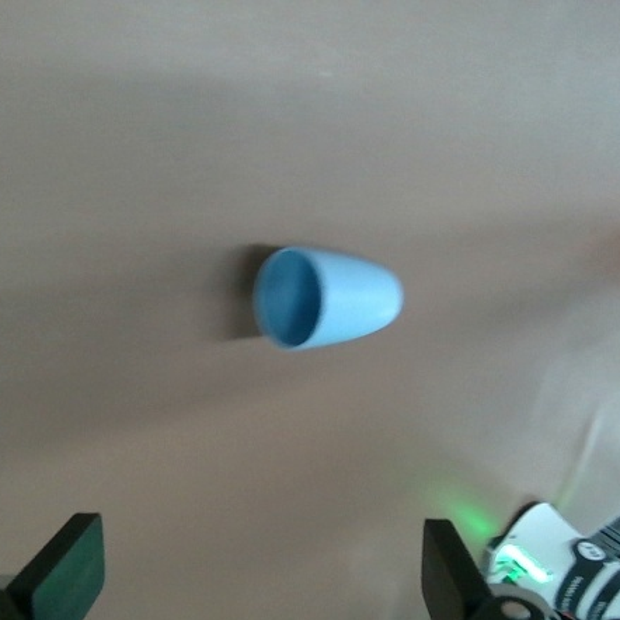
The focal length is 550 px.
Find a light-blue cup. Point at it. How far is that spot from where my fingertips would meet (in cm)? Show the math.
Where the fingertips would meet: pixel (263, 548), depth ≈ 16.4 cm
Light-blue cup: pixel (328, 307), depth ≈ 39.1 cm
Forward = object depth − fingertip depth = 39.1 − 16.4 = 22.7 cm
Right of the fingertips ≈ 3.3 cm
Down from the fingertips ≈ -8.7 cm
Distance = √(forward² + right² + down²) = √(22.7² + 3.3² + (-8.7)²) = 24.5 cm
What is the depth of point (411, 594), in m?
0.822
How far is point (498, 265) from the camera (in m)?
0.622
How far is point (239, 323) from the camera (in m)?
0.439
